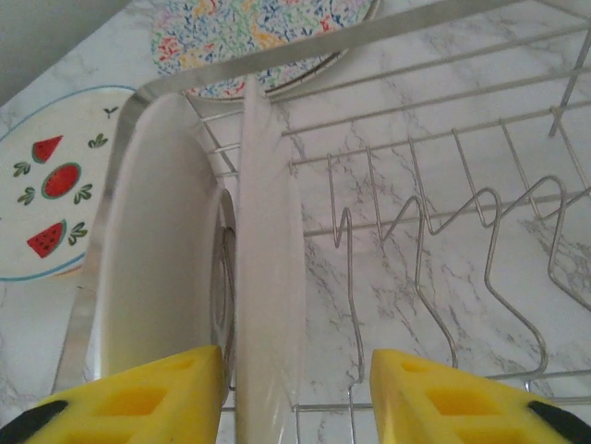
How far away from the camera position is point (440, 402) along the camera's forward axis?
0.071 m

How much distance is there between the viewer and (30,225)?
1.025ft

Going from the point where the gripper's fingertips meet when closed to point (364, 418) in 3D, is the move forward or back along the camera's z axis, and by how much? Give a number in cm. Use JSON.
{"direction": "forward", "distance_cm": 12.6}

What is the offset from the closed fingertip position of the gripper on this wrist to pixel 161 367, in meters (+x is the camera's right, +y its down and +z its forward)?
(-0.029, -0.006, -0.016)

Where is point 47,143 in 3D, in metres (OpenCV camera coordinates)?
(-0.247, -0.081, 0.358)

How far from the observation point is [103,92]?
1.179 ft

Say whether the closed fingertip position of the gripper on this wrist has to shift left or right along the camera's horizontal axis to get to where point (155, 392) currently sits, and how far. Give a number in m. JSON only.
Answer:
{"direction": "left", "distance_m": 0.028}

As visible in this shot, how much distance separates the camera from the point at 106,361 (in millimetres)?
86

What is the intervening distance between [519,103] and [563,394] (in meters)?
0.202

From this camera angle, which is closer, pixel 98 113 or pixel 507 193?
pixel 507 193

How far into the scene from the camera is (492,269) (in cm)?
23.3

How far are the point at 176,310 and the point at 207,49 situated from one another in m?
0.356

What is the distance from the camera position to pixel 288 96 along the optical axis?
0.342 meters

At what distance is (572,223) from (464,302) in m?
0.086

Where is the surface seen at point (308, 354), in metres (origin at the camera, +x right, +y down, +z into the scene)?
(0.009, 0.087, 0.244)

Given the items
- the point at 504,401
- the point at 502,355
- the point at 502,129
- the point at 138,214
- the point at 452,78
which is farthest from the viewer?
the point at 452,78

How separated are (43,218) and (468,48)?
39.4cm

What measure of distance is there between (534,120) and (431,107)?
2.89 inches

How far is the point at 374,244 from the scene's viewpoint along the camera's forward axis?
262 millimetres

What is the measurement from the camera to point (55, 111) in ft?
1.204

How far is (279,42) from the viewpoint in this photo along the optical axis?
36.0 centimetres

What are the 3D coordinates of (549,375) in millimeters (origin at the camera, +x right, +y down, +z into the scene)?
(144, 84, 203)

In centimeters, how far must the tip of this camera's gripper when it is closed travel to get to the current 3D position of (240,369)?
1.7

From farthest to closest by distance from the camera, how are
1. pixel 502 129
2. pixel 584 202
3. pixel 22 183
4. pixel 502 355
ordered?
pixel 22 183 > pixel 502 129 > pixel 584 202 > pixel 502 355

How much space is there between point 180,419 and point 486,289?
219 mm

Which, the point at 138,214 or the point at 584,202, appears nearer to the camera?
the point at 138,214

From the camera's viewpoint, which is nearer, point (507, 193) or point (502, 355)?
point (502, 355)
